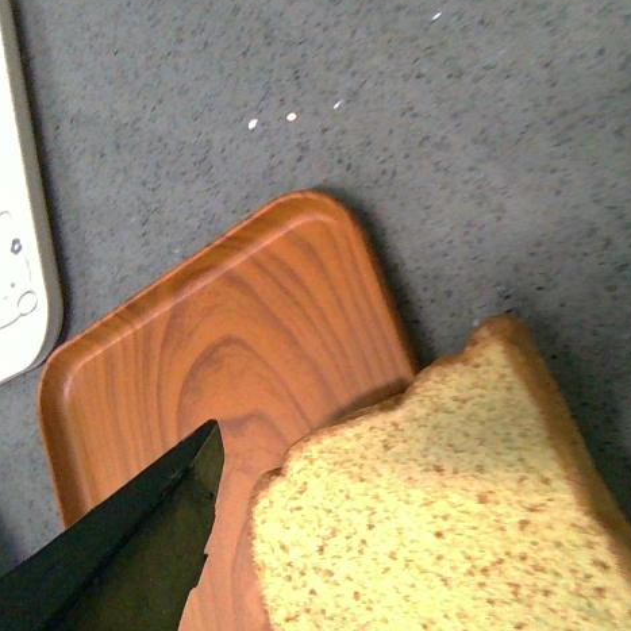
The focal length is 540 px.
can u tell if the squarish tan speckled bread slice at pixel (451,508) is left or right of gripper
right
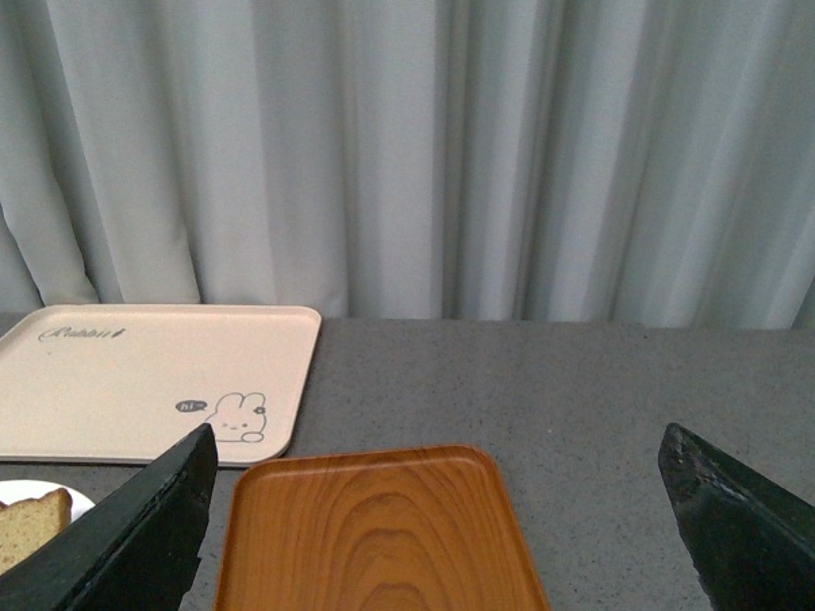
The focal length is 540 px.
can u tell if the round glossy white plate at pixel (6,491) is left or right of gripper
left
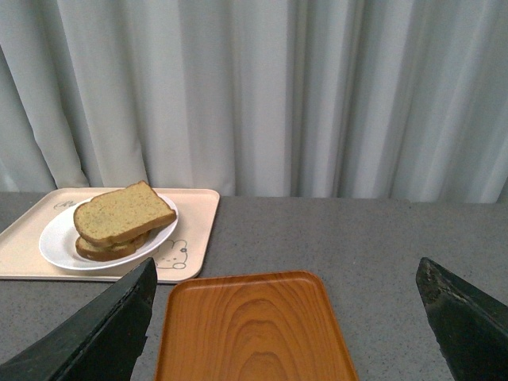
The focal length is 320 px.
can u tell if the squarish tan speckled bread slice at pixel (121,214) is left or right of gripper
left
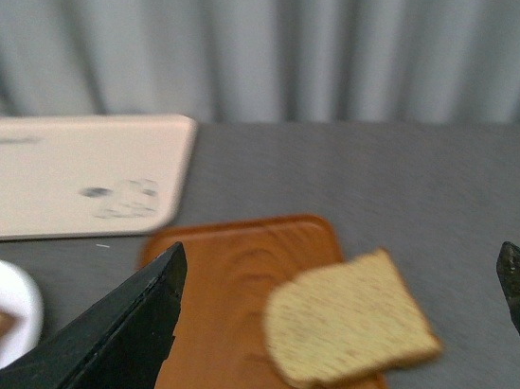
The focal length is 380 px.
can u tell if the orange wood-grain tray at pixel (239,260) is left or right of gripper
left
